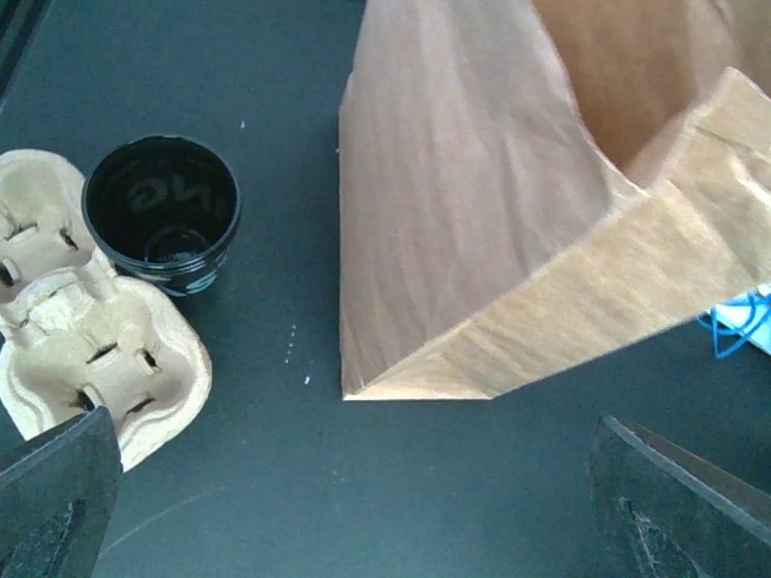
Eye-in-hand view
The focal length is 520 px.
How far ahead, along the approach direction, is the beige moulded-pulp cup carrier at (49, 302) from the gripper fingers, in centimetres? Around 18.8 centimetres.
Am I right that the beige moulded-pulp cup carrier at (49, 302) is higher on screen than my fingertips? Yes.
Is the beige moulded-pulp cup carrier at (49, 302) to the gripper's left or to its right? Left.
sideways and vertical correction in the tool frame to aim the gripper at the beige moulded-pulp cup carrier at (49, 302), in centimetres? Left: 18.2 centimetres, then down: 7.9 centimetres.
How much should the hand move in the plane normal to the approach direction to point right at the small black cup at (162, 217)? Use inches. Left: 5.6 inches, then down: 2.3 inches.
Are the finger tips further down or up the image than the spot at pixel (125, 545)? Up.
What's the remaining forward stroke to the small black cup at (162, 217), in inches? Around 11.0 inches.
